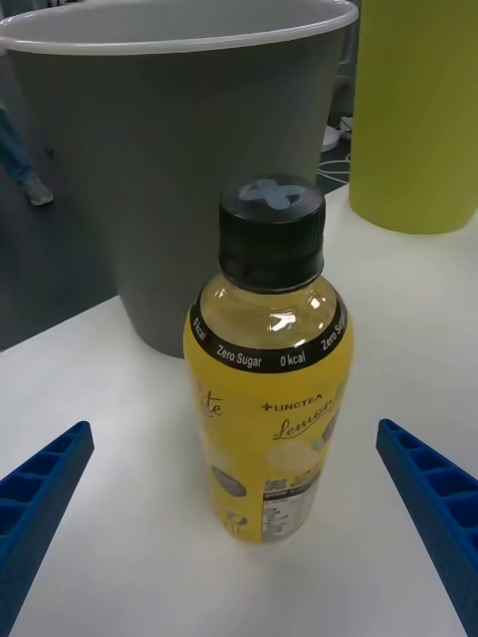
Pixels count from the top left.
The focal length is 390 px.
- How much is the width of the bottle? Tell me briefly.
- The breadth of the bottle is about 2.2 in.
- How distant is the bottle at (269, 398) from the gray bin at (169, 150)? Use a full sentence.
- The 3D distance between the gray bin and the bottle comes to 5.4 in.
